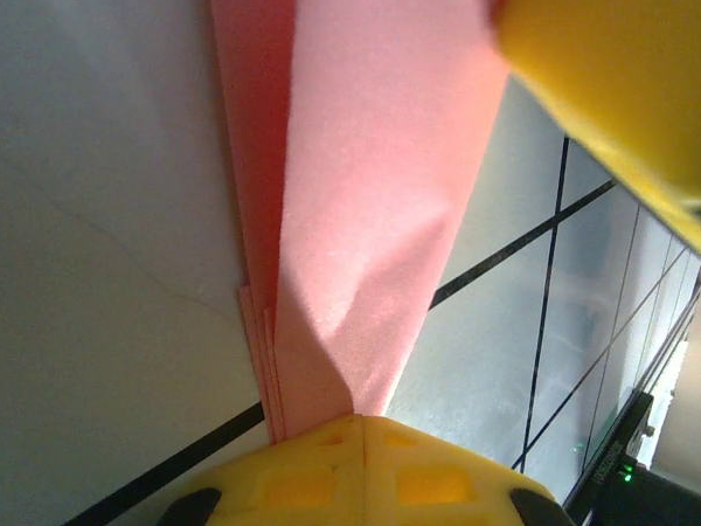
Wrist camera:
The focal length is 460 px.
[request] please estimate depth for the point at x=90, y=49
[centimetres] Digits only.
[reply] 5
[request] What's the depth of the point at x=534, y=212 in this frame? [centimetres] Digits only.
[reply] 13
[request] Where along the depth axis is the point at x=696, y=112, counting from the camera? [centimetres] Digits only.
[reply] 5
[request] Tell me which of the point at x=431, y=186 and the point at x=199, y=325 sits nearer to the lens.
[reply] point at x=199, y=325
